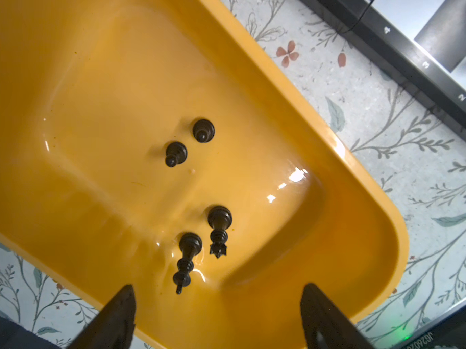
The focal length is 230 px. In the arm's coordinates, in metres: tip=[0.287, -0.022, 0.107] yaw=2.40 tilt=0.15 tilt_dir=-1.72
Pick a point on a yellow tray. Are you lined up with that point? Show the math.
Yellow tray: pixel (33, 69)
Going straight down, the gripper lands at: (225, 195)
Error right in the image ≈ -0.116 m
Error up in the image ≈ 0.086 m
Image right, in the arm's axes = (cos(yaw), sin(yaw)) = (cos(2.40), sin(2.40)) = (-0.737, 0.675)
Image up, in the arm's axes = (-sin(yaw), cos(yaw)) = (-0.675, -0.737)
Move = error right · image right + error up · image up = -0.116 · (-0.737, 0.675) + 0.086 · (-0.675, -0.737) = (0.027, -0.142) m
Target = tip + move = (0.287, -0.022) + (0.027, -0.142) = (0.314, -0.164) m
Length of the move = √(0.027² + (-0.142)²) = 0.145 m
Lined up (within 0.02 m)? 0.145 ≥ 0.02, so no
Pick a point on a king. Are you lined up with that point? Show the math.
King: pixel (188, 256)
Going straight down, the gripper lands at: (225, 195)
Error right in the image ≈ -0.029 m
Error up in the image ≈ -0.043 m
Image right, in the arm's axes = (cos(yaw), sin(yaw)) = (cos(2.40), sin(2.40)) = (-0.737, 0.675)
Image up, in the arm's axes = (-sin(yaw), cos(yaw)) = (-0.675, -0.737)
Move = error right · image right + error up · image up = -0.029 · (-0.737, 0.675) + (-0.043) · (-0.675, -0.737) = (0.050, 0.012) m
Target = tip + move = (0.287, -0.022) + (0.050, 0.012) = (0.337, -0.010) m
Length of the move = √(0.050² + 0.012²) = 0.051 m
Lined up (within 0.02 m)? 0.051 ≥ 0.02, so no
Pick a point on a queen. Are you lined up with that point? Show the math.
Queen: pixel (219, 225)
Going straight down, the gripper lands at: (225, 195)
Error right in the image ≈ -0.004 m
Error up in the image ≈ -0.017 m
Image right, in the arm's axes = (cos(yaw), sin(yaw)) = (cos(2.40), sin(2.40)) = (-0.737, 0.675)
Image up, in the arm's axes = (-sin(yaw), cos(yaw)) = (-0.675, -0.737)
Move = error right · image right + error up · image up = -0.004 · (-0.737, 0.675) + (-0.017) · (-0.675, -0.737) = (0.014, 0.010) m
Target = tip + move = (0.287, -0.022) + (0.014, 0.010) = (0.301, -0.012) m
Length of the move = √(0.014² + 0.010²) = 0.017 m
Lined up (within 0.02 m)? 0.017 < 0.02, so yes
